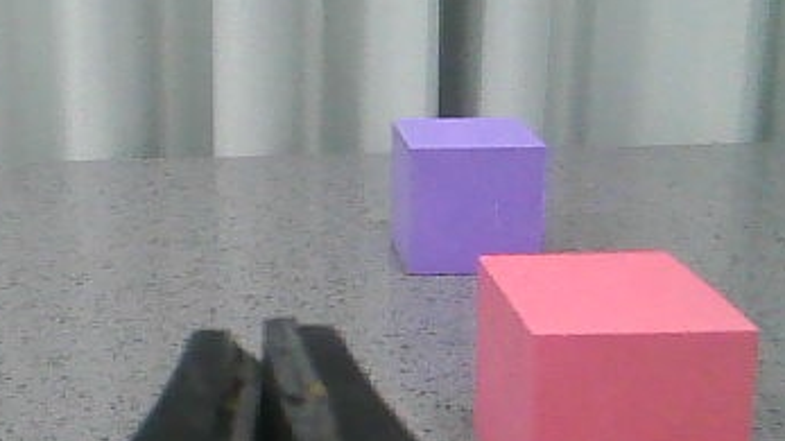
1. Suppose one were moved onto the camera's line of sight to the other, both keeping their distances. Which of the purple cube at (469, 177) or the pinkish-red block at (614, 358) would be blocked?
the purple cube
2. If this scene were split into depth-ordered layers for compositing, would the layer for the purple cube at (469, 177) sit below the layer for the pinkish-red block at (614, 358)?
yes
